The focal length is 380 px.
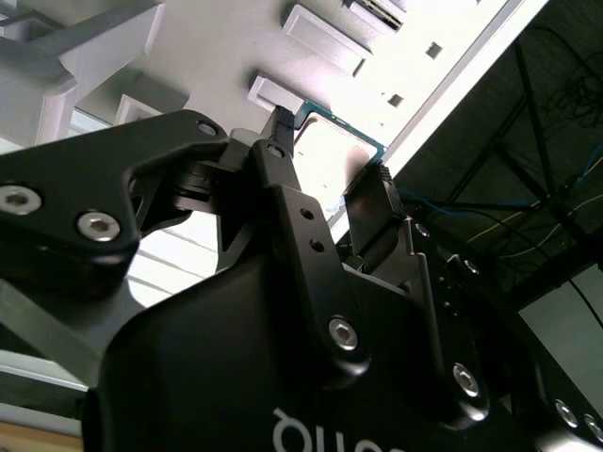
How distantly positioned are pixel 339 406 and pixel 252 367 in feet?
0.055

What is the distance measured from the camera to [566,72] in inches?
41.64

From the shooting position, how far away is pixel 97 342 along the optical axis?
61 mm

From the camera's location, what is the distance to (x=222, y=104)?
10.28 inches

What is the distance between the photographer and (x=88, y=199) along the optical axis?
0.068 m

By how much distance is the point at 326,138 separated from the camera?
14.5 cm

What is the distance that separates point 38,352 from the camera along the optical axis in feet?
0.216

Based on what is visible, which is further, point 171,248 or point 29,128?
point 171,248

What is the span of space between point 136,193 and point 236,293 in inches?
1.36

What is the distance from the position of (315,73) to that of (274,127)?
13.5 centimetres

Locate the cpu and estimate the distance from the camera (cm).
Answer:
(337,152), 14.9 cm

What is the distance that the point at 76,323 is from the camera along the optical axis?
2.41 inches

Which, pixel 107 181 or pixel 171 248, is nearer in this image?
pixel 107 181

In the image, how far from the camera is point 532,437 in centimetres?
8.7

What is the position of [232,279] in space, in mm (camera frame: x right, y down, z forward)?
(-14, 11, 76)

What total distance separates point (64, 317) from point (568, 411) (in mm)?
110

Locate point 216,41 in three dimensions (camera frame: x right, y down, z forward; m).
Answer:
(-0.053, -0.116, 0.236)

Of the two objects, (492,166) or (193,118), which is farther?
(492,166)
